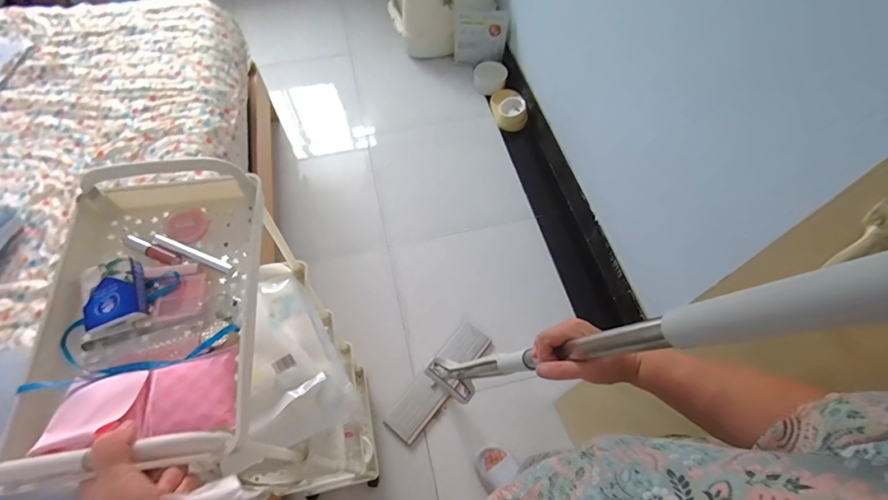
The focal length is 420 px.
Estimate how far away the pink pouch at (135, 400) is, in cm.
39.3
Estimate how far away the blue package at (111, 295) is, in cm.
46.4
